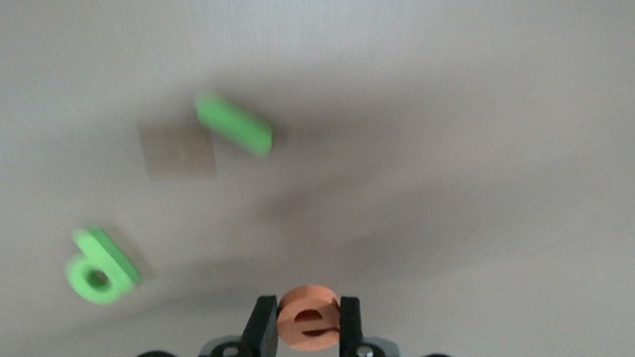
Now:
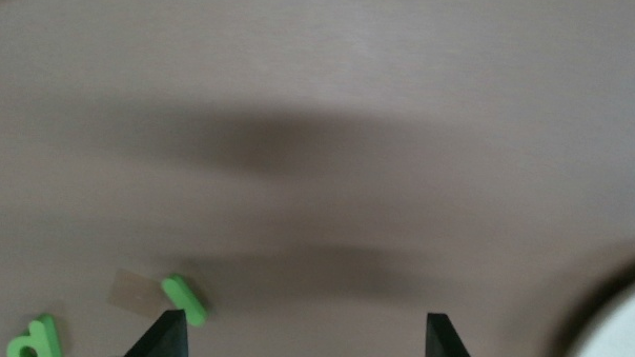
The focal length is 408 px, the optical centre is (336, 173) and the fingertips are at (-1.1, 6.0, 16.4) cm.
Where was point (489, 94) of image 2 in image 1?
out of view
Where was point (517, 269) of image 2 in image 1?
out of view
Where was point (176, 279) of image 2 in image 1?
[211, 99]
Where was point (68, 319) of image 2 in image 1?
[119, 222]
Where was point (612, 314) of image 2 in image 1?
out of view
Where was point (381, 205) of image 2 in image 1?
out of view
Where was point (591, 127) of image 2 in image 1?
out of view
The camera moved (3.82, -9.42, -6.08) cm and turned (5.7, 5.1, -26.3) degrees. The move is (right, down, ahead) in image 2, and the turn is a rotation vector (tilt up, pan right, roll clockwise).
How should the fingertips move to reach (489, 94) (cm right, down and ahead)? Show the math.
Match in image 1: out of view, so can't triangulate
Estimated depth ~ 21.6 cm
Right of the camera = (x - centre x) * depth / focal length = (489 - 336) * 21.6 / 408 = 8.1 cm
Down from the camera = (y - centre y) * depth / focal length = (94 - 173) * 21.6 / 408 = -4.2 cm
From the fingertips = (right, down, depth) - fingertips = (8.1, -4.2, 21.6) - (-1.1, 6.0, 16.4) = (9.2, -10.2, 5.2) cm
Between the fingers? no
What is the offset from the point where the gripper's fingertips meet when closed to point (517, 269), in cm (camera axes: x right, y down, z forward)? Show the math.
Match in image 1: out of view, so can't triangulate
Estimated depth ~ 23.6 cm
Right of the camera = (x - centre x) * depth / focal length = (517 - 336) * 23.6 / 408 = 10.5 cm
Down from the camera = (y - centre y) * depth / focal length = (269 - 173) * 23.6 / 408 = 5.6 cm
From the fingertips = (right, down, depth) - fingertips = (10.5, 5.6, 23.6) - (-1.1, 6.0, 16.4) = (11.6, -0.4, 7.2) cm
Between the fingers? no
